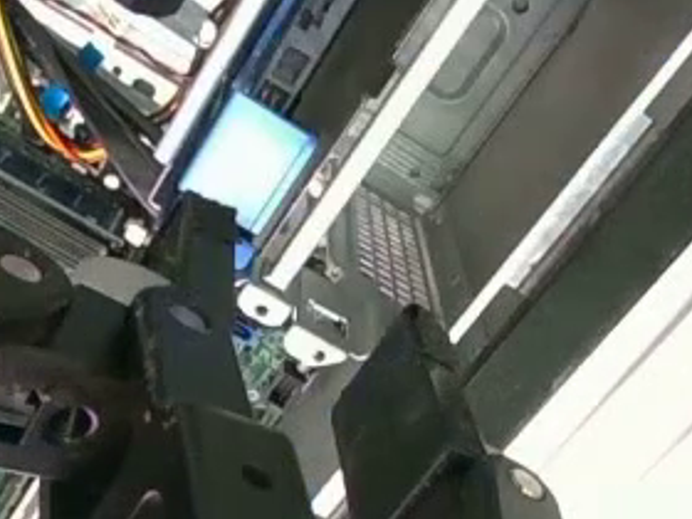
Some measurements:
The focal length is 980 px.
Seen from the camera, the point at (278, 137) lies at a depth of 22.0 centimetres.
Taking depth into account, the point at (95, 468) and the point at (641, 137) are 14.4 centimetres apart.
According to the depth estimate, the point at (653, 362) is 42.4 centimetres from the camera.
